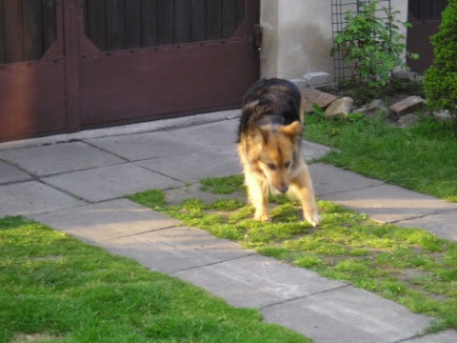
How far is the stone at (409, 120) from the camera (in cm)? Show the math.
Edges: (397, 124), (419, 116)
Real size ≈ 27.1 cm
Size in the image = √((419 - 397)² + (124 - 116)²) = 23 px
Focal length ≈ 1530 px
Depth = focal length · real size / size in the image = 1530 · 27.1 / 23 = 1802.7 cm
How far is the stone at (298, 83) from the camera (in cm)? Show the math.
Edges: (289, 79), (307, 85)
Real size ≈ 24.5 cm
Size in the image = √((307 - 289)² + (85 - 79)²) = 19 px
Depth = focal length · real size / size in the image = 1530 · 24.5 / 19 = 1972.9 cm
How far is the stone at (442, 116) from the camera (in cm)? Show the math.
Edges: (434, 116), (450, 114)
Real size ≈ 18.7 cm
Size in the image = √((450 - 434)² + (116 - 114)²) = 16 px
Depth = focal length · real size / size in the image = 1530 · 18.7 / 16 = 1788.2 cm
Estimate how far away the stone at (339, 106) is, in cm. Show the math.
Edges: (325, 109), (351, 109)
Real size ≈ 31.4 cm
Size in the image = 351 - 325 = 26 px
Depth = focal length · real size / size in the image = 1530 · 31.4 / 26 = 1847.8 cm
